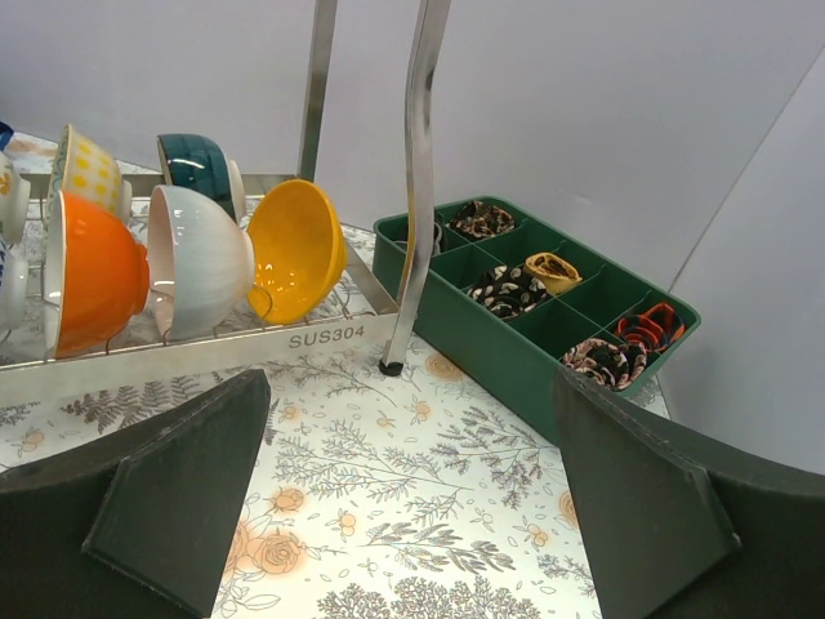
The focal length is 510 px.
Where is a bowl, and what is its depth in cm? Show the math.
Pixel: (201, 258)
Edge pixels: (150, 263), (253, 263)
Apparent size = 253 - 150 = 103 px
Actual size ≈ 7.3 cm
Distance = focal length × actual size / apparent size = 510 × 7.3 / 103 = 36.1 cm
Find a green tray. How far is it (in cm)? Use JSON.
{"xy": [513, 355], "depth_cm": 44.9}
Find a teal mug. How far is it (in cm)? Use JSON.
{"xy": [196, 164], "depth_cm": 44.2}
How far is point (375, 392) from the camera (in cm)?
46.3
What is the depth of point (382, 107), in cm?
64.9
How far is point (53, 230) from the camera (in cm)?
34.6
